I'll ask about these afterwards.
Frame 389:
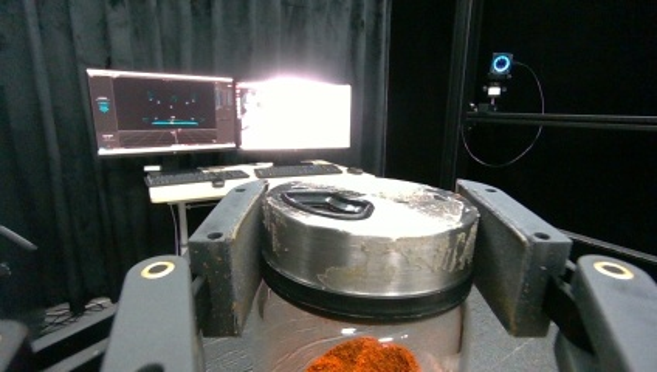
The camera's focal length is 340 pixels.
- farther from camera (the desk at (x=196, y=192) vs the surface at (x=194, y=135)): the surface at (x=194, y=135)
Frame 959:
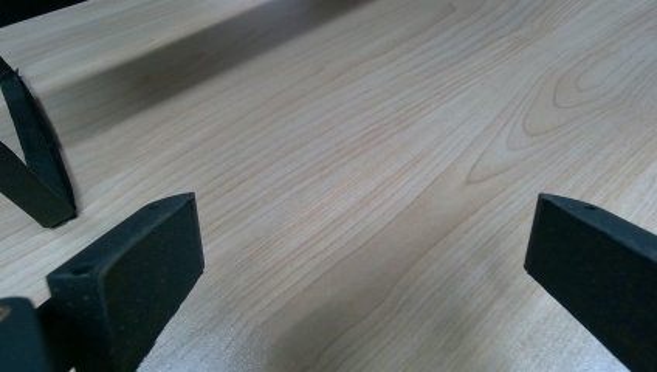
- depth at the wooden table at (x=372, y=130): 0.19 metres
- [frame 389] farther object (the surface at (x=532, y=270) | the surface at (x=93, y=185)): the surface at (x=93, y=185)
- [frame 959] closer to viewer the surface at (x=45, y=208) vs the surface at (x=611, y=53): the surface at (x=45, y=208)
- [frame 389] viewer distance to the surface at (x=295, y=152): 2.19 metres
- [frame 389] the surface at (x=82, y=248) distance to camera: 1.84 metres
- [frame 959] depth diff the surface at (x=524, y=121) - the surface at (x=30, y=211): 0.04 metres
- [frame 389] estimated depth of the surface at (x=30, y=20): 1.56 metres
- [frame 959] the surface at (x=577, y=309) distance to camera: 0.07 metres
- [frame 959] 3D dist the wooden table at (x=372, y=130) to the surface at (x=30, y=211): 0.17 metres
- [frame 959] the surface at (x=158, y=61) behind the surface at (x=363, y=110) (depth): 0.06 metres
